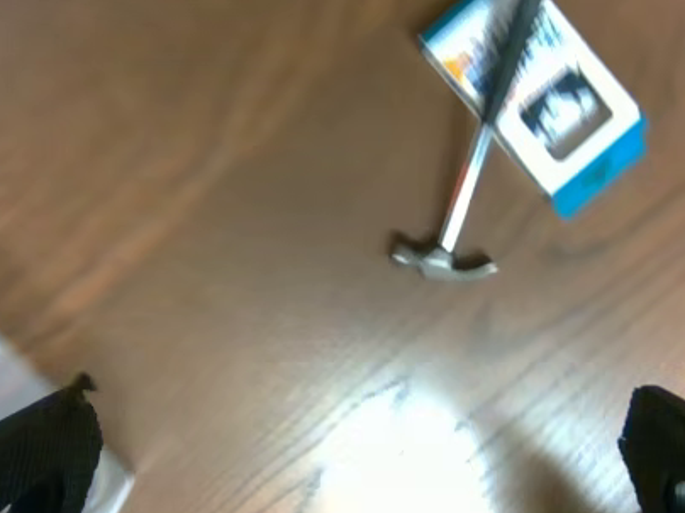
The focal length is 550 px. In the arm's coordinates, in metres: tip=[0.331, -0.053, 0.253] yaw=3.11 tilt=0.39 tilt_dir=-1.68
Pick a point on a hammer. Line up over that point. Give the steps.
Hammer: pixel (431, 258)
Spot straight below the gripper: (345, 269)
Offset right in the picture ≈ 0.056 m
Offset up in the picture ≈ 0.008 m
Picture right, in the arm's axes = (cos(yaw), sin(yaw)) = (cos(3.11), sin(3.11)) = (-1.000, 0.032)
Picture up, in the arm's axes = (-sin(yaw), cos(yaw)) = (-0.032, -1.000)
Move = offset right · picture right + offset up · picture up = 0.056 · (-1.000, 0.032) + 0.008 · (-0.032, -1.000) = (-0.056, -0.006) m
New position = tip + move = (0.331, -0.053) + (-0.056, -0.006) = (0.275, -0.059) m
Distance to move = √((-0.056)² + (-0.006)²) = 0.056 m
Lined up already (within 0.02 m)? 0.056 ≥ 0.02, so no
